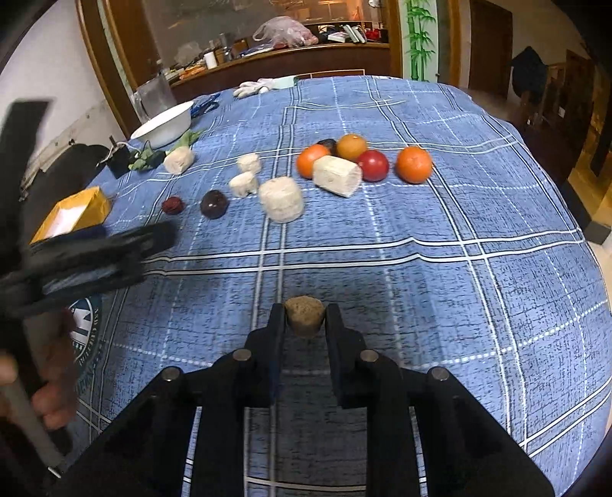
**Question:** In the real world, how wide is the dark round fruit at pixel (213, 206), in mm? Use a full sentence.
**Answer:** A grasp on the dark round fruit at pixel (213, 206) requires a jaw opening of about 25 millimeters.

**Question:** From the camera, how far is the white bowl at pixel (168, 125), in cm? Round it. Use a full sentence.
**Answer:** Looking through the camera, the white bowl at pixel (168, 125) is about 31 centimeters away.

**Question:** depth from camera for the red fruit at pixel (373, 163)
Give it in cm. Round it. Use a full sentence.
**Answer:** From the lens, the red fruit at pixel (373, 163) is about 17 centimeters away.

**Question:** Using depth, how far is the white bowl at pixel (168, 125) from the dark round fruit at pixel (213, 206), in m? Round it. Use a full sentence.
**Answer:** The estimated distance from the dark round fruit at pixel (213, 206) to the white bowl at pixel (168, 125) is 0.27 meters.

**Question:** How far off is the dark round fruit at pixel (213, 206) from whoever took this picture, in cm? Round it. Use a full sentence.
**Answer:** The depth of the dark round fruit at pixel (213, 206) is 19 centimeters.

